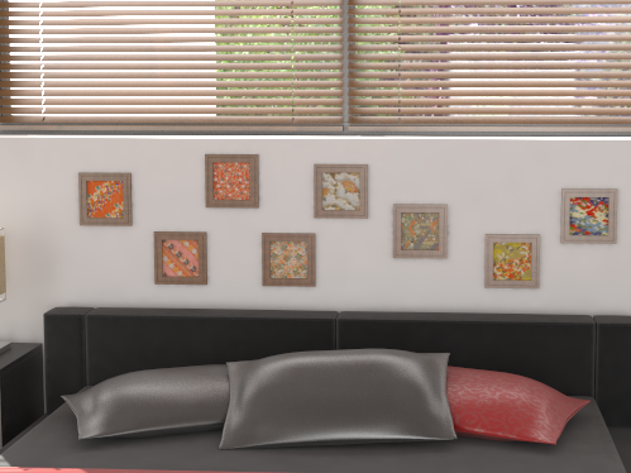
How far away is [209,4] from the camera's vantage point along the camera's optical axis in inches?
173

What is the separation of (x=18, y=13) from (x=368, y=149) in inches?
60.7

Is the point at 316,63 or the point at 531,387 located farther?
the point at 316,63

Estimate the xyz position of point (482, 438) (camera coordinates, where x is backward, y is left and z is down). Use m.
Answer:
(-3.46, -0.51, 0.62)

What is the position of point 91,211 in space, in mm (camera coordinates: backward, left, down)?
(-4280, 843, -95)

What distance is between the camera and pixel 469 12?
4.27 metres

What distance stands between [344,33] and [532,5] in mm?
743

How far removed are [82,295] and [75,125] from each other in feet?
2.28

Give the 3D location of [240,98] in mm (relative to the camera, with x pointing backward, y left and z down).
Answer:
(-4491, 298, -555)

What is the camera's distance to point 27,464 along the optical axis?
10.8 ft

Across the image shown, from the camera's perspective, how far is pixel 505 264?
4.11m

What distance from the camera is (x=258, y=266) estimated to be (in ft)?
13.9

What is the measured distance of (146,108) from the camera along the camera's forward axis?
450cm

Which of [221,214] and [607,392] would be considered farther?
[221,214]

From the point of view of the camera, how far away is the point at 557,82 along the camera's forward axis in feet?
14.0

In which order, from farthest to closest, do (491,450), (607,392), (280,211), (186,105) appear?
(186,105) > (280,211) > (607,392) > (491,450)

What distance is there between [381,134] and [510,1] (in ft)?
2.35

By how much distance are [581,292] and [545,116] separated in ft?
2.33

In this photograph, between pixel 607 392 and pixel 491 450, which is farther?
pixel 607 392

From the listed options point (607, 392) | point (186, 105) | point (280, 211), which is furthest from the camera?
point (186, 105)

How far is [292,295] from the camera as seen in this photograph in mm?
4223

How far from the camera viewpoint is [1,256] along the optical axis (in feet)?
13.7

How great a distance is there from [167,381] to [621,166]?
177 cm
